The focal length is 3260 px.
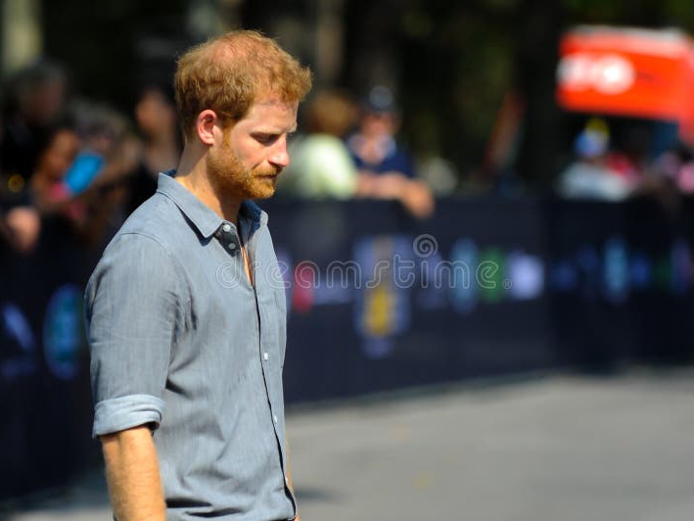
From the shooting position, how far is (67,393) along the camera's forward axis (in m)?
17.1

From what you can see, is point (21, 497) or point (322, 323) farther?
point (322, 323)

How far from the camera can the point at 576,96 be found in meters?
44.1

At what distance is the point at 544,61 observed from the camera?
111 feet

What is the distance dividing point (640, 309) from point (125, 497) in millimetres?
24243

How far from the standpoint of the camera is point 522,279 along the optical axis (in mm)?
27180

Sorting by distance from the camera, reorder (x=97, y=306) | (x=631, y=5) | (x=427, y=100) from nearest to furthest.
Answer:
(x=97, y=306), (x=631, y=5), (x=427, y=100)

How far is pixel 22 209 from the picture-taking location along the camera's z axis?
16.2 metres

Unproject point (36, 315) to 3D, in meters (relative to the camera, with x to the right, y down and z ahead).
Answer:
(-1.57, 0.28, 16.51)

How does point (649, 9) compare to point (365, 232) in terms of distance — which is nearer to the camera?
point (365, 232)

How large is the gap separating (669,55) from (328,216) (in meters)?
20.4

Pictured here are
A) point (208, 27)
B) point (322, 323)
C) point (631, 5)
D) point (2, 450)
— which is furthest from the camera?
point (631, 5)

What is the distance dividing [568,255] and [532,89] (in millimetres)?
6372

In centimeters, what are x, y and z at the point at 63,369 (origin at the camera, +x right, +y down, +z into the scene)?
(-149, 57, 1709)

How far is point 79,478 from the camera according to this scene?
17.8 metres

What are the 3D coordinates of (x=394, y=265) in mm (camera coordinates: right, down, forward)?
(356, 40, 24217)

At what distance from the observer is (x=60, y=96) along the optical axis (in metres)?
17.8

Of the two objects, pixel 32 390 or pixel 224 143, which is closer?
pixel 224 143

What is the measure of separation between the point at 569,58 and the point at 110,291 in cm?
3813

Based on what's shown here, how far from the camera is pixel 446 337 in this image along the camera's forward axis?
25.3m

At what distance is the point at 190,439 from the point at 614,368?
2338 cm

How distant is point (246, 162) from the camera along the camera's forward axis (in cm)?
682

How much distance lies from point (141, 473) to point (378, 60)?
35823mm
